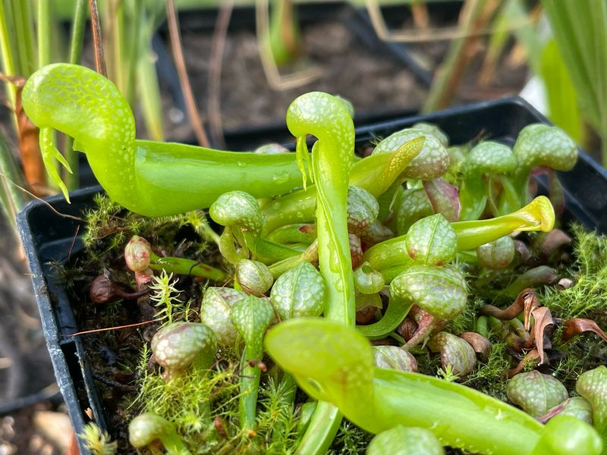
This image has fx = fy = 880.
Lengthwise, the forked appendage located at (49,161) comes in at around 15 mm.
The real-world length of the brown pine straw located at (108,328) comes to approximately 19 mm.
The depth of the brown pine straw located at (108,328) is 175 mm.
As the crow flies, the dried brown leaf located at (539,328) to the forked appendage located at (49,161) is 102 mm.
